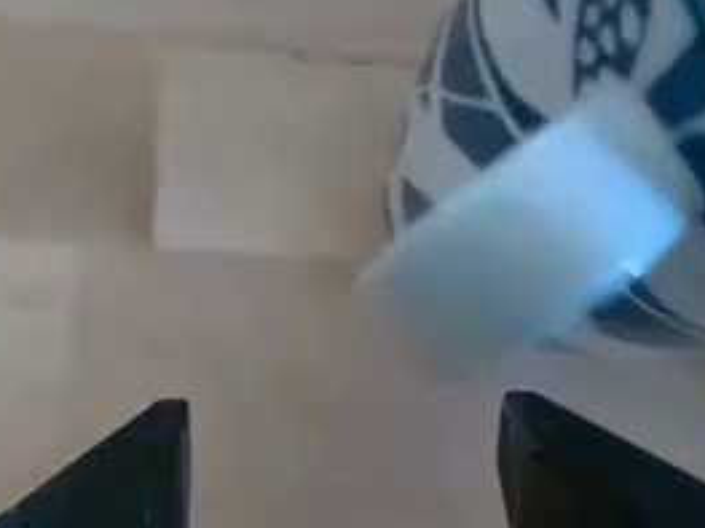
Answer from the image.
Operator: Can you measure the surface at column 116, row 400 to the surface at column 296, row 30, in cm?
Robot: 9.0 centimeters
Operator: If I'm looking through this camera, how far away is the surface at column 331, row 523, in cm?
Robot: 17.1 centimeters
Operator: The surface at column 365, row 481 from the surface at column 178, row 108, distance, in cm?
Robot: 8.6 centimeters
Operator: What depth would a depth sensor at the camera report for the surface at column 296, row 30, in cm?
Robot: 19.4 centimeters
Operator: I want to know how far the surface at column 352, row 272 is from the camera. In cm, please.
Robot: 18.5 centimeters
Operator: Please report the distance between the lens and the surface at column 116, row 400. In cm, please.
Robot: 16.4 centimeters
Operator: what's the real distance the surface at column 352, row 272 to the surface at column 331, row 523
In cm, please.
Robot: 5.1 centimeters
